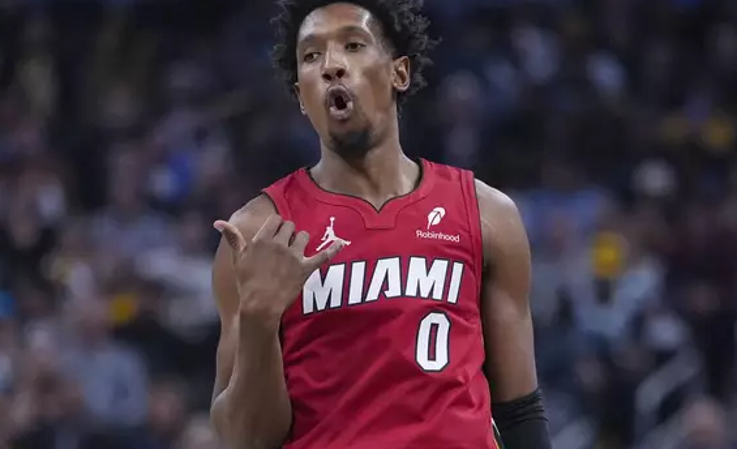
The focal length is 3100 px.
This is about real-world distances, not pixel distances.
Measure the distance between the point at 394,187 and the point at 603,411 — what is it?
432 inches

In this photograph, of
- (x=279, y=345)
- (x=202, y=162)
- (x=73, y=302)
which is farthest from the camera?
(x=202, y=162)

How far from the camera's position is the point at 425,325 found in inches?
271

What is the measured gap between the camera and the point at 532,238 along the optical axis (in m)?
20.3

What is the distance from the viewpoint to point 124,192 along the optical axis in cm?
2085

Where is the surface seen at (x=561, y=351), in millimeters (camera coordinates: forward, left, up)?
(17994, -1119, -737)

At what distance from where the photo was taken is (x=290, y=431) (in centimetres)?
692

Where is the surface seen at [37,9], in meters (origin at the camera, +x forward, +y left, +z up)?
(26.23, 2.80, 1.81)

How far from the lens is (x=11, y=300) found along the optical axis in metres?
18.9

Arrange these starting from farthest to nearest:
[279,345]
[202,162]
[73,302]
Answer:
[202,162]
[73,302]
[279,345]

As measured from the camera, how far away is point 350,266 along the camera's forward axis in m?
6.94

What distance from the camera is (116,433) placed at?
1646 cm

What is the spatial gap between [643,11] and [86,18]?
477 cm

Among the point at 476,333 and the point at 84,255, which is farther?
the point at 84,255

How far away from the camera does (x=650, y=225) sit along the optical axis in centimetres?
2085

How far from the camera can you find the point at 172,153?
2201 centimetres

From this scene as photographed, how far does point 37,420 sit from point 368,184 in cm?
963

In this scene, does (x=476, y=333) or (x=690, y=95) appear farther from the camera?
(x=690, y=95)

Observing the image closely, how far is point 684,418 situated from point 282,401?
37.9 feet

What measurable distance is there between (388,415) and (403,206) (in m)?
0.64

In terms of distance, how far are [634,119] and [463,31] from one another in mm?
3283

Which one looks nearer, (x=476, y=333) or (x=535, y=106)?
(x=476, y=333)

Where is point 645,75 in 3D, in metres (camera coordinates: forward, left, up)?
(25.29, -2.25, 1.22)
